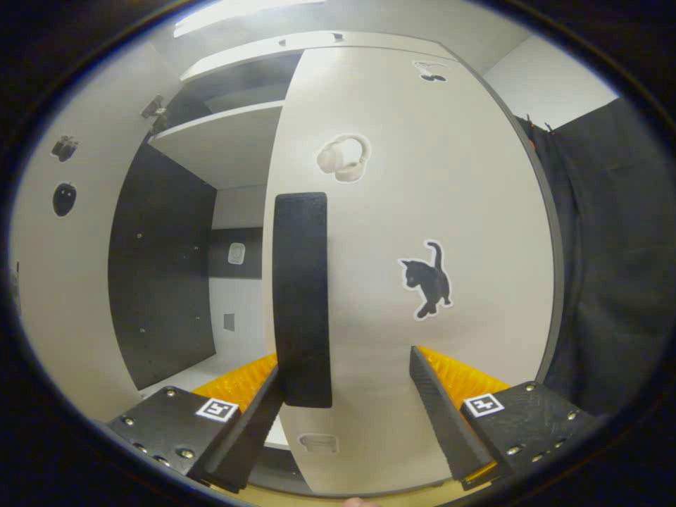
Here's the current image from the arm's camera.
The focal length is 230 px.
- Point to a white shelf.
- (x=227, y=148)
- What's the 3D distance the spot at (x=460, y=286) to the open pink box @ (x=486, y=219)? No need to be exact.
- No open pink box in view
